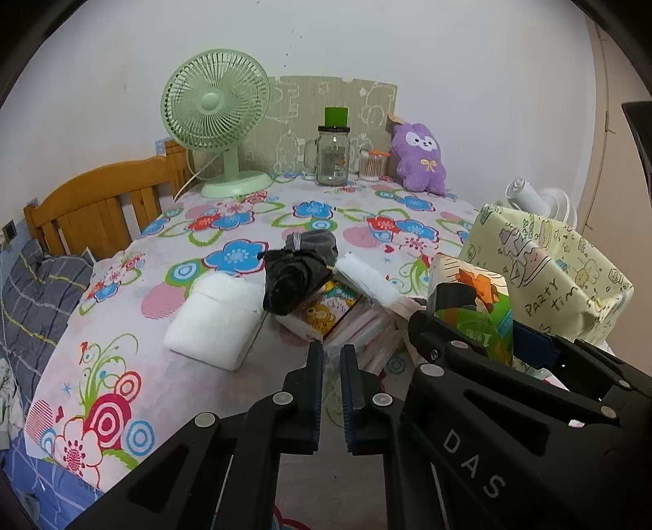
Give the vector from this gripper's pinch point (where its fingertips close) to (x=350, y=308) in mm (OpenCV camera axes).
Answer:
(18, -16, 74)

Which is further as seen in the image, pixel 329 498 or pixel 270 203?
pixel 270 203

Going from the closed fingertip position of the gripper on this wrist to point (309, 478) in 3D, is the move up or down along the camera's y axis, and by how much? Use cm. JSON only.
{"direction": "down", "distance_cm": 8.0}

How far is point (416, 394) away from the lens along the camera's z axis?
6.2cm

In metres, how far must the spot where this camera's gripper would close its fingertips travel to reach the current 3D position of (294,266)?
0.064

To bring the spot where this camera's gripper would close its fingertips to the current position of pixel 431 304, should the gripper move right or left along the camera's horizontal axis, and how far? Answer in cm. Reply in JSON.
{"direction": "right", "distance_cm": 6.1}

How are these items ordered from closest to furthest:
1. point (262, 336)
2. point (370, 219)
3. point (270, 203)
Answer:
point (262, 336) → point (370, 219) → point (270, 203)

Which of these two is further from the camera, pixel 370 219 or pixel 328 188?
pixel 328 188

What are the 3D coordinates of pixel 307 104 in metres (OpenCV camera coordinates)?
(-0.056, -0.478, 0.538)

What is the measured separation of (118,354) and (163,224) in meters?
0.300

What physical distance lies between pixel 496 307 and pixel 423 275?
0.526 feet

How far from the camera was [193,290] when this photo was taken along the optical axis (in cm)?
20.3

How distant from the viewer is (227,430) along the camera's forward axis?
0.067m

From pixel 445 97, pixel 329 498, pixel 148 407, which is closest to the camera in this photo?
pixel 329 498

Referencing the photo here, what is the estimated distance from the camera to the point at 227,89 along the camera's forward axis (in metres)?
0.317

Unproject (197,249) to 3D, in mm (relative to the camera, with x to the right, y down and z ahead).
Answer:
(-182, -49, 313)

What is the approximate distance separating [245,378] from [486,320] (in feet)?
0.539

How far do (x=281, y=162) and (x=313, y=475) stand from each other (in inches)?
27.41

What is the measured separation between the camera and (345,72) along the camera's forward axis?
0.486 metres

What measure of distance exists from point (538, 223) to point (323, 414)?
322 millimetres

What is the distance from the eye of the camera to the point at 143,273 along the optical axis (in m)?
0.264

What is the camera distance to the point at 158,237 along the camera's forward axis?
34.1 cm

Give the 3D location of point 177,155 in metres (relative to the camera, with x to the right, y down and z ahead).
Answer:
(-0.407, -0.350, 0.518)

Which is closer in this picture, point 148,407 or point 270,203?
point 148,407

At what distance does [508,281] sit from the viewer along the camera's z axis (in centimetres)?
17.8

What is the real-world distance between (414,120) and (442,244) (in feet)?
1.582

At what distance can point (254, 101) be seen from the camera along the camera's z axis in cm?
36.0
